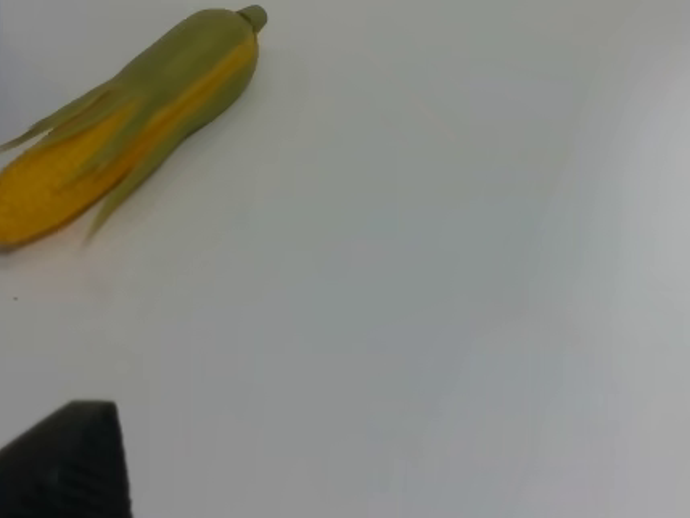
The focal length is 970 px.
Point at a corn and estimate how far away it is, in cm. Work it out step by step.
Location: (110, 137)
Edge pixels: (95, 88), (152, 172)
Apparent size = sqrt((152 - 95)**2 + (172 - 88)**2) = 102 px
Actual size ~ 5.1 cm
Distance = focal length * actual size / apparent size = 970 * 5.1 / 102 = 48.5 cm
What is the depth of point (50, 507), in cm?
9.9
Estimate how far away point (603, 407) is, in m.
0.426
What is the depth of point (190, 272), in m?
0.475
